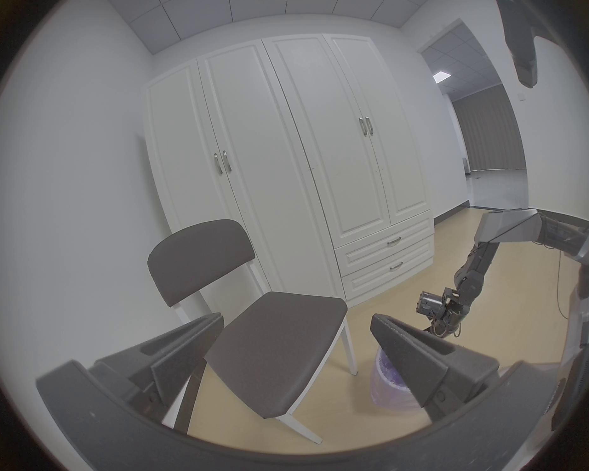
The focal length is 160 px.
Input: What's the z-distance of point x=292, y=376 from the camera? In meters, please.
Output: Approx. 0.281 meters
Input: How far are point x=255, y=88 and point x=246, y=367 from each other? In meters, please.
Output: Approx. 1.138 meters
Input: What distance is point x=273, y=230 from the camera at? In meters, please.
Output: Approx. 0.817 meters
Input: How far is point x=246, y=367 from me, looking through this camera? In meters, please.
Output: Approx. 0.327 meters
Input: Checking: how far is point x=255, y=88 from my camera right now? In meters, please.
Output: Approx. 0.654 meters
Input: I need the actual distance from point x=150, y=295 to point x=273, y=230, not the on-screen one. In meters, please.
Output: Approx. 0.757 meters
